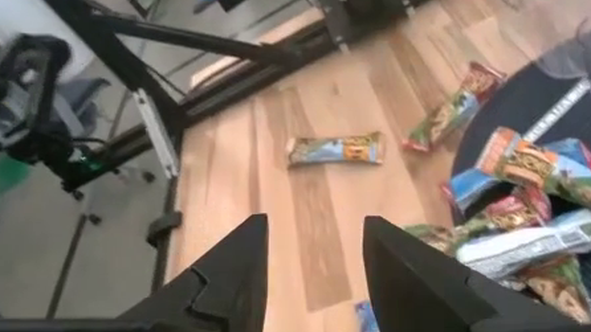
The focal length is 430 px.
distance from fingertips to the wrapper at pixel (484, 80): 41.6 cm.
